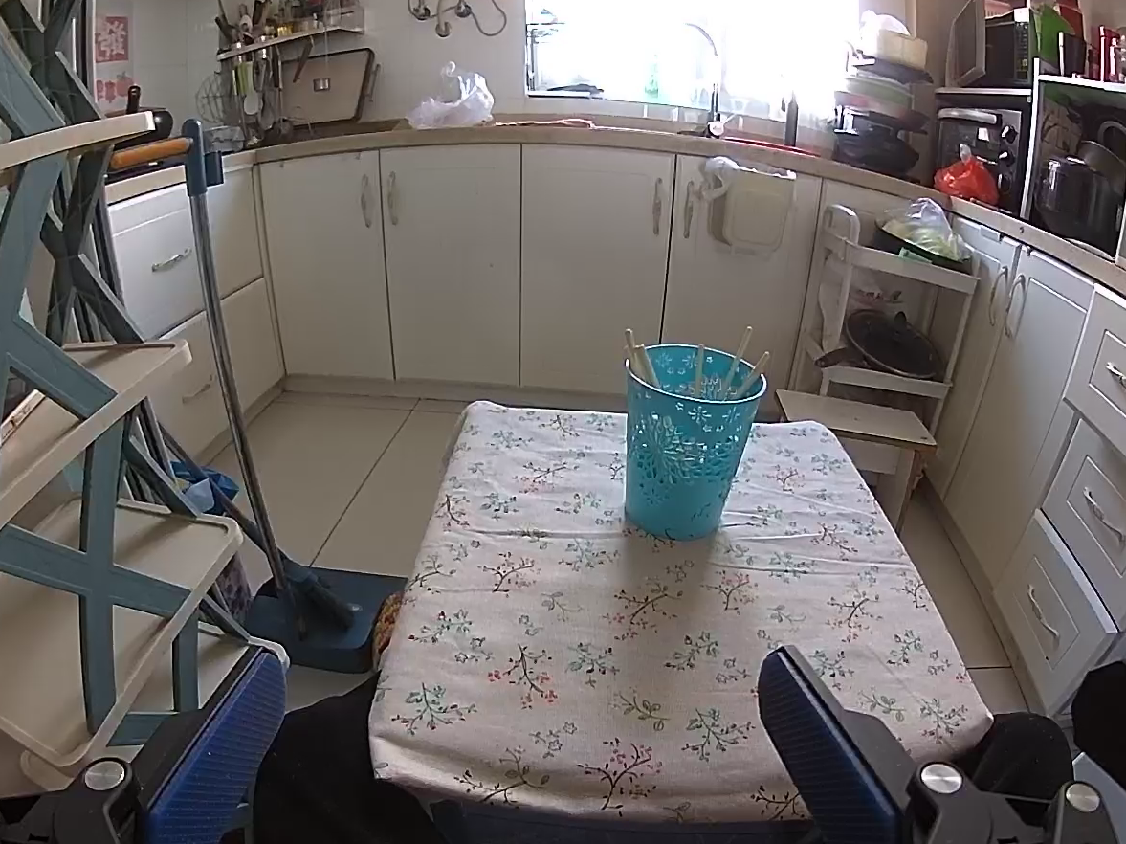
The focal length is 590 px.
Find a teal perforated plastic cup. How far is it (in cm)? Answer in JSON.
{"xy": [683, 439], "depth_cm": 50.0}
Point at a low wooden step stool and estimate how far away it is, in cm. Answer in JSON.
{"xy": [858, 430], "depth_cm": 111.6}
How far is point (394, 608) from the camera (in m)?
0.985
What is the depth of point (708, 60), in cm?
145.7
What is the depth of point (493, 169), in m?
1.308
